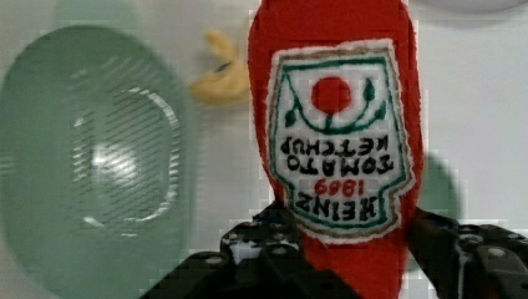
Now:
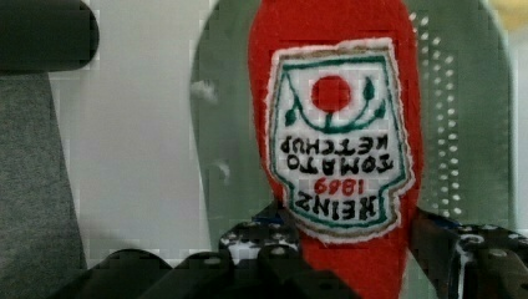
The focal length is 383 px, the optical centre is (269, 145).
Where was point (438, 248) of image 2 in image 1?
on the gripper
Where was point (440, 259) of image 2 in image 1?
on the gripper
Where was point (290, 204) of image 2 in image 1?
moved
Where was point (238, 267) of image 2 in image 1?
on the gripper
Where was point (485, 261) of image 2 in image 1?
on the gripper
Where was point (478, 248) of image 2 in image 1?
on the gripper
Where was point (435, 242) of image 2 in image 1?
on the gripper
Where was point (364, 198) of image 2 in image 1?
moved
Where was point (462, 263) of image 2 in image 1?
on the gripper
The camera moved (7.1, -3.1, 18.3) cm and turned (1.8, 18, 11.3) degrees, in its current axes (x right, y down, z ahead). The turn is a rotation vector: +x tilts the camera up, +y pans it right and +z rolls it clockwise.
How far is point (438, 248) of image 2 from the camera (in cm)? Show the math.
Match in image 1: it moves with the camera, so can't triangulate
Estimated depth ≈ 13.3 cm
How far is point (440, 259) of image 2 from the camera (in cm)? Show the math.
Match in image 1: it moves with the camera, so can't triangulate
Estimated depth ≈ 13.2 cm
